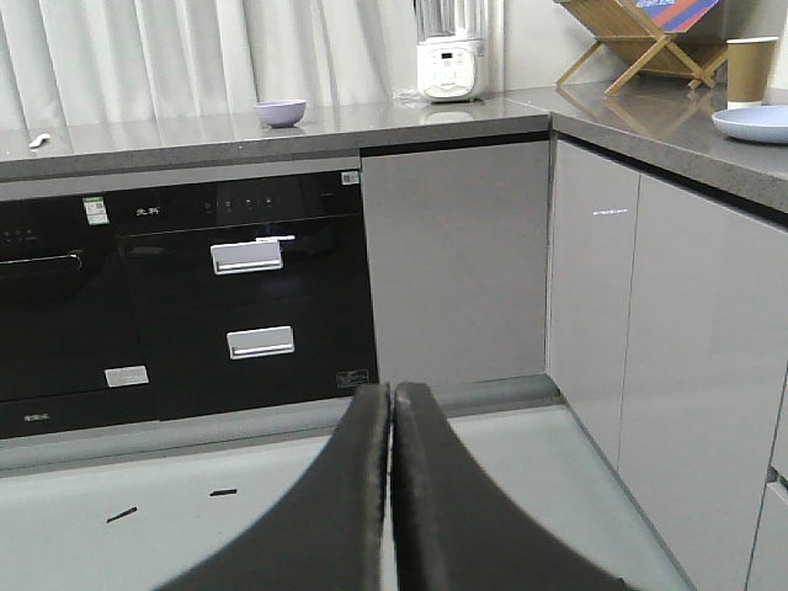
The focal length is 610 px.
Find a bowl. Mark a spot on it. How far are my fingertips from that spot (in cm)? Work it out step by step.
Where the fingertips would meet: at (393, 429), depth ≈ 12.0 cm
Bowl: at (280, 113), depth ≈ 148.9 cm
Ahead = object depth - fingertip depth = 148.9 - 12.0 = 136.9 cm
Right of the fingertips ≈ -27.3 cm
Down from the fingertips ≈ -42.6 cm
Total distance = sqrt(ahead^2 + right^2 + down^2) = sqrt(136.9^2 + (-27.3)^2 + (-42.6)^2) = 146.0 cm
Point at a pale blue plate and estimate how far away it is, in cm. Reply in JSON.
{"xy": [756, 126], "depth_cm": 87.8}
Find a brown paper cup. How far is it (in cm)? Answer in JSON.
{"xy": [751, 56], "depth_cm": 104.6}
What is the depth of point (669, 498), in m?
1.097
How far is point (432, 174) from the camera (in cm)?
145.5
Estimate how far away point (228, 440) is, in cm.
165.8
